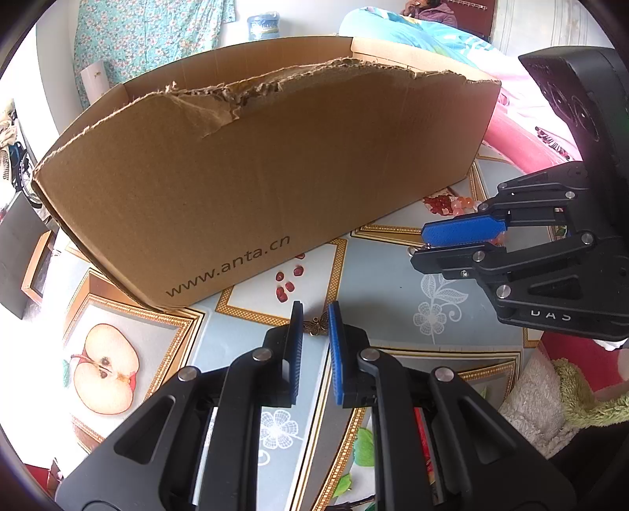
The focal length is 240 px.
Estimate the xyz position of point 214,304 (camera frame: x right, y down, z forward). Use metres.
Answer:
(-0.061, 0.033, 0.133)

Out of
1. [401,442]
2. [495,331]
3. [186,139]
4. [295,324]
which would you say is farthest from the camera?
[495,331]

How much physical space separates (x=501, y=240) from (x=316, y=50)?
0.989 feet

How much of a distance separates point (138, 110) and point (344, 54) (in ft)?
1.040

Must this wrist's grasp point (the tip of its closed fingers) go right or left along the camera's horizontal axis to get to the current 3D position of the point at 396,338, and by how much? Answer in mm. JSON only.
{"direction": "right", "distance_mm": 44}

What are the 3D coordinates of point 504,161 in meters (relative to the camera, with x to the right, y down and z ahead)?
(0.229, -0.108, 0.212)

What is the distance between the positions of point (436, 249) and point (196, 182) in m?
0.128

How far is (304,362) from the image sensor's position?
0.115 meters

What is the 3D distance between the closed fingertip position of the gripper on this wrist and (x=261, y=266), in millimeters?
42

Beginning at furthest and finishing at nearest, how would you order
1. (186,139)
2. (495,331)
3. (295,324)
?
(495,331)
(295,324)
(186,139)

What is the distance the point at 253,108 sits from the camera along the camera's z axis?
0.224 ft

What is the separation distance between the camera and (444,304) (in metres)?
0.134

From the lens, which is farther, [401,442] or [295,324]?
[295,324]

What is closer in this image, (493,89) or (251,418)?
(251,418)

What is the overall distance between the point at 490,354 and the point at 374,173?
134 millimetres

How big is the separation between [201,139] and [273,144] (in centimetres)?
2.8

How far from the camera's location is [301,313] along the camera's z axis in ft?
0.375

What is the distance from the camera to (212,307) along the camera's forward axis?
0.432 feet

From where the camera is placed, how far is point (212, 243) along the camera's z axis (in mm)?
105

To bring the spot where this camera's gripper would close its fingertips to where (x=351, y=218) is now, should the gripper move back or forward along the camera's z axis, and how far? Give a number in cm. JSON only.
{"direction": "forward", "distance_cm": 2.2}

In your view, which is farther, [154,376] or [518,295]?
[154,376]

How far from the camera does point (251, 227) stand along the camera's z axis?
11.2 centimetres

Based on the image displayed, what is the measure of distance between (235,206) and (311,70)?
62mm

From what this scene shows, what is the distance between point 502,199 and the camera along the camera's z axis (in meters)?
0.119

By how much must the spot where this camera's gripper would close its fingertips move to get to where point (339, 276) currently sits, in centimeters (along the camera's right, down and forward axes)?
(1.4, -1.9, 1.6)

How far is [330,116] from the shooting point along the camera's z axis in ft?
0.282

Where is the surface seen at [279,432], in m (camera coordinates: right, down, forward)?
(-0.018, 0.089, 0.092)
